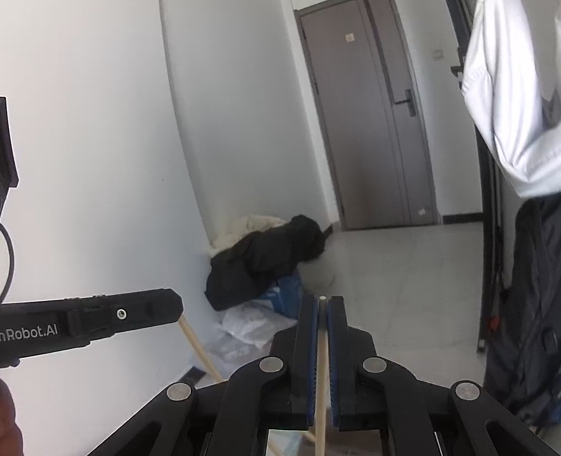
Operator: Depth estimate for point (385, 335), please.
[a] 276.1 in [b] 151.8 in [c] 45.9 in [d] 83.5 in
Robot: c
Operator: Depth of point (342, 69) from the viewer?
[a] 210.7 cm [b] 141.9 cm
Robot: a
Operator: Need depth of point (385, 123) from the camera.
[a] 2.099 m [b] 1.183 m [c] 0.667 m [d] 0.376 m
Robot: a
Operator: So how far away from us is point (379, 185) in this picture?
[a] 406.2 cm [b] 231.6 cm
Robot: b
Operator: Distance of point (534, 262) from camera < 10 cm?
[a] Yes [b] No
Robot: b
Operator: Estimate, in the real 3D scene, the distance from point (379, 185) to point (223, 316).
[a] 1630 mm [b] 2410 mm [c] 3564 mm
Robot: a
